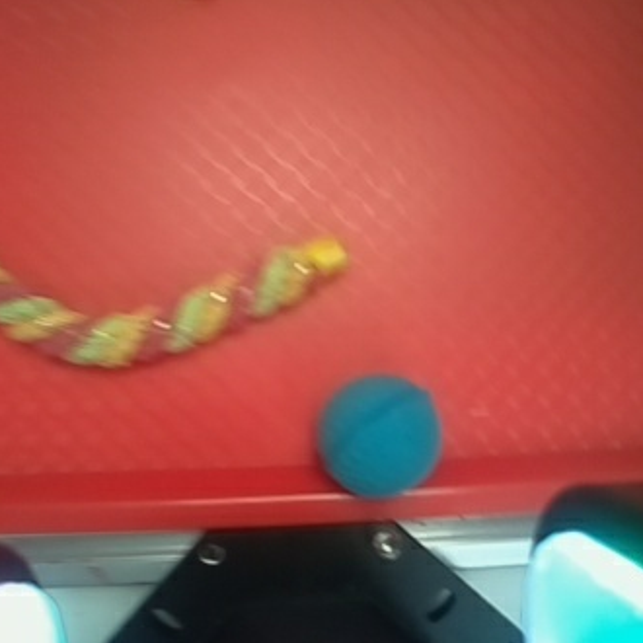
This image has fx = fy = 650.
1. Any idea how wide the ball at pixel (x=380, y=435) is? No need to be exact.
4 centimeters
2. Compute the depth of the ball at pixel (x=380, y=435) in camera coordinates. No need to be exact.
19 centimeters
